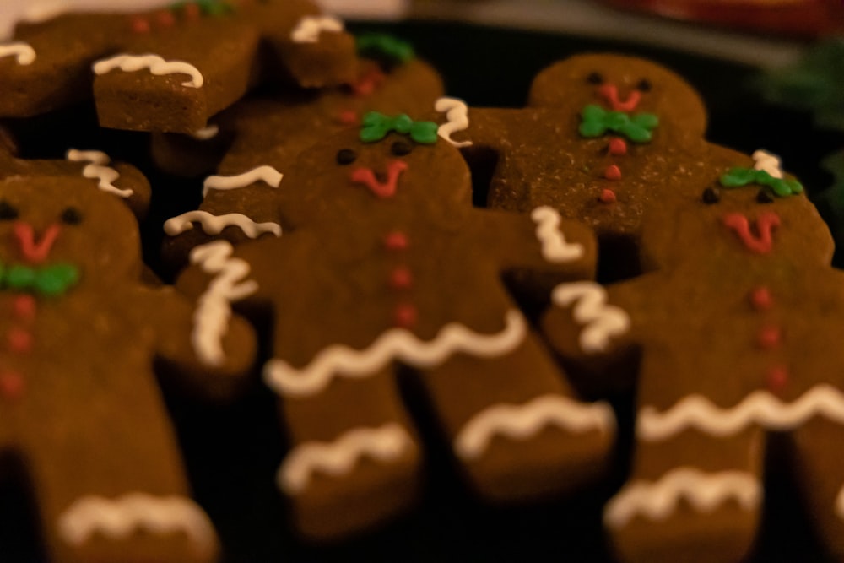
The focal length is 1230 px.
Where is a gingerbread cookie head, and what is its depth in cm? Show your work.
Location: (619, 94)
Opposite edges: (533, 79), (706, 111)
Apparent size = √((706 − 533)² + (111 − 79)²) = 176 px
Physical size ≈ 4.5 cm
Depth = focal length × physical size / apparent size = 1230 × 4.5 / 176 = 31.4 cm
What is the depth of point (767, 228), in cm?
26.7
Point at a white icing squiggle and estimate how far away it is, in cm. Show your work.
Location: (387, 353)
Opposite edges: (266, 381), (527, 327)
Apparent size = √((527 − 266)² + (381 − 327)²) = 267 px
Physical size ≈ 5.3 cm
Depth = focal length × physical size / apparent size = 1230 × 5.3 / 267 = 24.4 cm
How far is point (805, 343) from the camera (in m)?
0.250
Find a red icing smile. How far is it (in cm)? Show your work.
Location: (376, 185)
Opposite edges: (353, 181), (407, 168)
Apparent size = √((407 − 353)² + (181 − 168)²) = 56 px
Physical size ≈ 1.2 cm
Depth = focal length × physical size / apparent size = 1230 × 1.2 / 56 = 26.4 cm
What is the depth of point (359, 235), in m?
0.260
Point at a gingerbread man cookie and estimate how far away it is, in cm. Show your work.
Location: (419, 316)
Opposite edges: (334, 137), (489, 498)
Apparent size = √((489 − 334)² + (498 − 137)²) = 393 px
Physical size ≈ 7.9 cm
Depth = focal length × physical size / apparent size = 1230 × 7.9 / 393 = 24.7 cm
